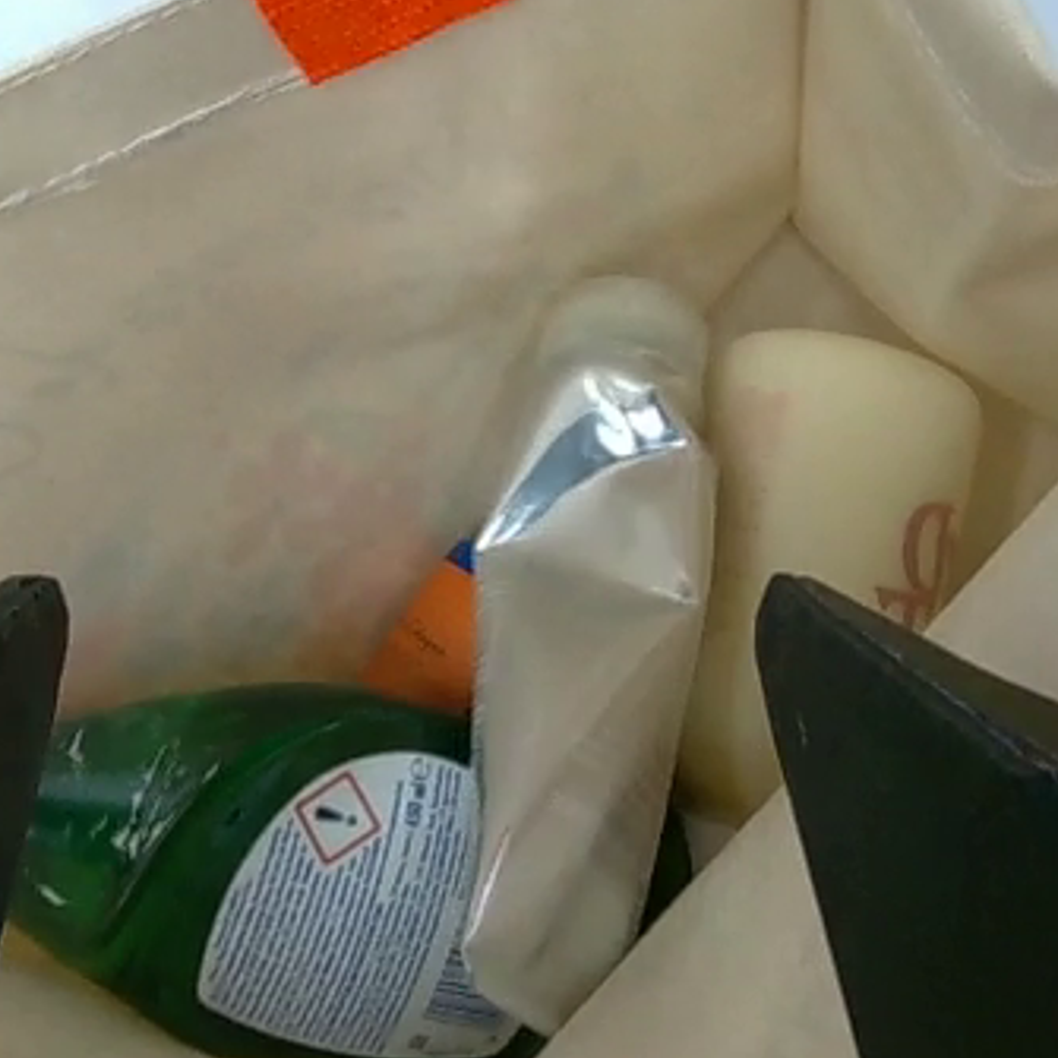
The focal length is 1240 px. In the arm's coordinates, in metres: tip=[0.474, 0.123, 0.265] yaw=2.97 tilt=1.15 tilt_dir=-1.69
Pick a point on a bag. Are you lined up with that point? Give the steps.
Bag: pixel (159, 333)
Going straight down, the gripper lands at: (497, 698)
Gap right in the image ≈ -0.069 m
Gap up in the image ≈ 0.078 m
Image right, in the arm's axes = (cos(yaw), sin(yaw)) = (cos(2.97), sin(2.97)) = (-0.985, 0.171)
Image up, in the arm's axes = (-sin(yaw), cos(yaw)) = (-0.171, -0.985)
Move = gap right * image right + gap up * image up = -0.069 * (-0.985, 0.171) + 0.078 * (-0.171, -0.985) = (0.055, -0.089) m
New position = tip + move = (0.474, 0.123) + (0.055, -0.089) = (0.529, 0.034) m
Length of the move = sqrt(0.055^2 + (-0.089)^2) = 0.105 m
Lined up (within 0.02 m)? 0.105 >= 0.02, so no
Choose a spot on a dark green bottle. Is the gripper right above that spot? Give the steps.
Dark green bottle: pixel (251, 857)
Going straight down, the gripper lands at: (497, 698)
Gap right in the image ≈ -0.054 m
Gap up in the image ≈ -0.035 m
Image right, in the arm's axes = (cos(yaw), sin(yaw)) = (cos(2.97), sin(2.97)) = (-0.985, 0.171)
Image up, in the arm's axes = (-sin(yaw), cos(yaw)) = (-0.171, -0.985)
Move = gap right * image right + gap up * image up = -0.054 * (-0.985, 0.171) + (-0.035) * (-0.171, -0.985) = (0.059, 0.025) m
New position = tip + move = (0.474, 0.123) + (0.059, 0.025) = (0.533, 0.148) m
Length of the move = sqrt(0.059^2 + 0.025^2) = 0.064 m
Lined up (within 0.02 m)? 0.064 >= 0.02, so no
